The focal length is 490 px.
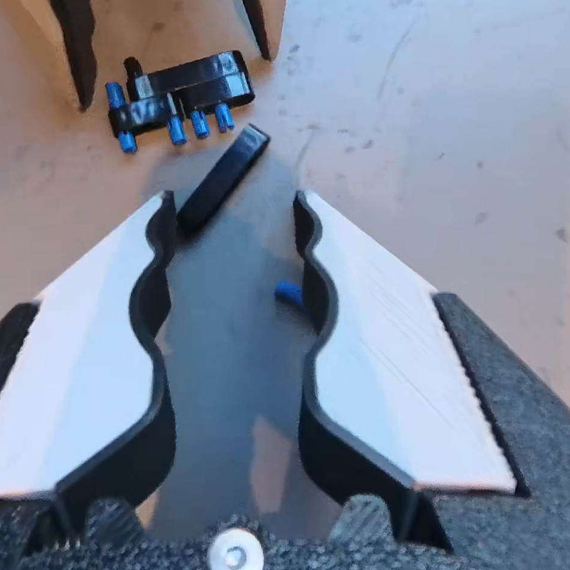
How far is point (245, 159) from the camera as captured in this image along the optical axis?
5.90 inches

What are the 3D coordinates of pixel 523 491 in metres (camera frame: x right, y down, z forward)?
(0.030, 0.026, 0.068)

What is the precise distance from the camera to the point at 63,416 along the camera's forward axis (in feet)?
0.230

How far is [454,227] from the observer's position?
0.157m

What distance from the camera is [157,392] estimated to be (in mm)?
75

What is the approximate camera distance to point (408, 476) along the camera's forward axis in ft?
0.223

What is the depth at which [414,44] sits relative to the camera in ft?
0.533

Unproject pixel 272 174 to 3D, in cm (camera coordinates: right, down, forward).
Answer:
(-0.5, -3.6, 15.5)

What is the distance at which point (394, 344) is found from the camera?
0.088 meters

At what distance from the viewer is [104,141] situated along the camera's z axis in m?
0.152

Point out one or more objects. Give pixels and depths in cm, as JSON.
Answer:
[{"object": "loose black beam", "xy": [222, 179], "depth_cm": 14.9}, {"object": "table", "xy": [476, 43], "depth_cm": 16.4}, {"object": "loose blue pin", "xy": [288, 293], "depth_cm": 14.7}]

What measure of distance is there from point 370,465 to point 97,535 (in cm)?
3.6
